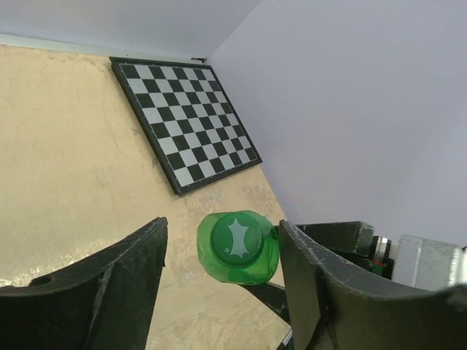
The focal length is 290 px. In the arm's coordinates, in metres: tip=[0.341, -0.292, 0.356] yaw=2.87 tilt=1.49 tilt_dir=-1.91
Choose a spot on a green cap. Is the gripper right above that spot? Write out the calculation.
Green cap: at (238, 243)
Going straight down, the gripper lands at: (212, 229)
Error right in the picture ≈ 0.011 m
Error up in the picture ≈ -0.008 m
Picture right, in the arm's axes = (cos(yaw), sin(yaw)) = (cos(2.87), sin(2.87)) = (-0.963, 0.268)
Picture up, in the arm's axes = (-sin(yaw), cos(yaw)) = (-0.268, -0.963)
Move = error right · picture right + error up · picture up = 0.011 · (-0.963, 0.268) + (-0.008) · (-0.268, -0.963) = (-0.008, 0.011) m
Target = tip + move = (0.341, -0.292) + (-0.008, 0.011) = (0.333, -0.281) m
Distance to move = √((-0.008)² + 0.011²) = 0.014 m
Lined up (within 0.02 m)? 0.014 < 0.02, so yes
